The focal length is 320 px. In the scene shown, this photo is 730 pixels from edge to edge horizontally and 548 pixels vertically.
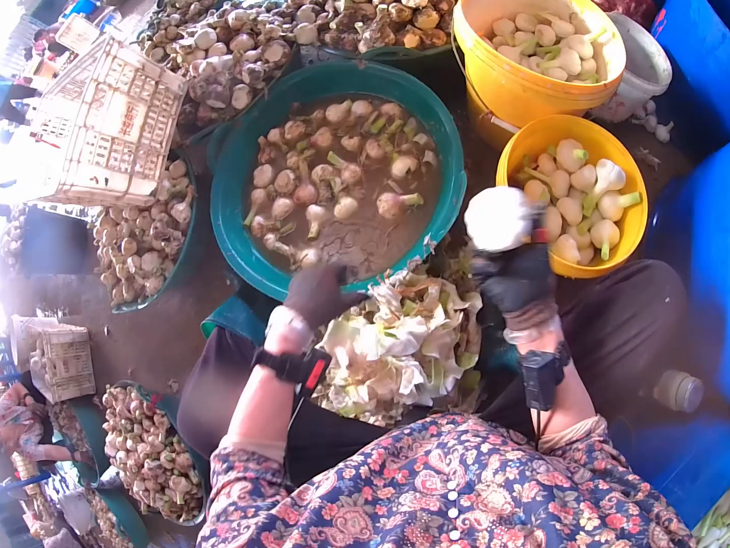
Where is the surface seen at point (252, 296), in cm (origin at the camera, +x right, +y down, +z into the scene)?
(-25.4, 4.9, 68.2)

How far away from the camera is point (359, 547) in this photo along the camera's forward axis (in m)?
0.162

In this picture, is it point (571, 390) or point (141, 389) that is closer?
point (571, 390)

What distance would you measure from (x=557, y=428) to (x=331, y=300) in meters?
0.328

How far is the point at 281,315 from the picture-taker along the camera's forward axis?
374 mm

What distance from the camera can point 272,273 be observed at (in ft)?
2.121

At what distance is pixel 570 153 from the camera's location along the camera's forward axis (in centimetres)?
42.6

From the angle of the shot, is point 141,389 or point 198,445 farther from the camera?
point 141,389

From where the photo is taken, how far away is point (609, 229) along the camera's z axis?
41.2cm

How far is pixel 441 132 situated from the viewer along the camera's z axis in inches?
22.72

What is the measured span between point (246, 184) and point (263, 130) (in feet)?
0.471

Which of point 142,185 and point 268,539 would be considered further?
point 142,185

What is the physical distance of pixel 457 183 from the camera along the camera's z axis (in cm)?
54.8

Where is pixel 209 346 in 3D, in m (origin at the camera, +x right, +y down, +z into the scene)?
(-0.281, 0.128, 0.510)

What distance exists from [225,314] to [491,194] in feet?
1.747

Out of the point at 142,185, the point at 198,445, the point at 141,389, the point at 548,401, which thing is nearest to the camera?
the point at 548,401

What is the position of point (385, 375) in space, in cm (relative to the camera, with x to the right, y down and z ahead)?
(3.3, 16.2, 48.9)

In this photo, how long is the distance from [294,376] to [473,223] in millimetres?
273

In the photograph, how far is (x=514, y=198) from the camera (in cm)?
25.9

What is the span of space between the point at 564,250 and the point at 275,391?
479 millimetres

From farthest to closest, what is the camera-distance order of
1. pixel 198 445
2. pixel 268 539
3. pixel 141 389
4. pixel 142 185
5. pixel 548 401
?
pixel 141 389, pixel 142 185, pixel 198 445, pixel 548 401, pixel 268 539

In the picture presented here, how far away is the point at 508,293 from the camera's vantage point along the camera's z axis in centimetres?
32.6

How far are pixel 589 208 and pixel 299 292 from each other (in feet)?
1.641
